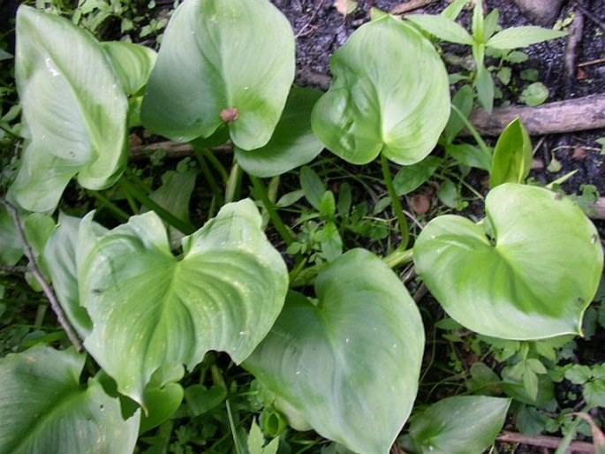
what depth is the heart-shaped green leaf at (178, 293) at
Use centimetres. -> Looks like 41.3 centimetres.
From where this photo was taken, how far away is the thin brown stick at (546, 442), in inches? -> The camera is 18.8 inches from the thin brown stick at (546, 442).
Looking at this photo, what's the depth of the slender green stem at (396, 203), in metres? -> Roughly 0.485 metres from the viewpoint.
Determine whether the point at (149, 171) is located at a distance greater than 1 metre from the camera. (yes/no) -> No
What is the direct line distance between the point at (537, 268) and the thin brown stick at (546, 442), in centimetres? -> I'd say 11.6 centimetres.
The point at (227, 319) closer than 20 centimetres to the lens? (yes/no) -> No
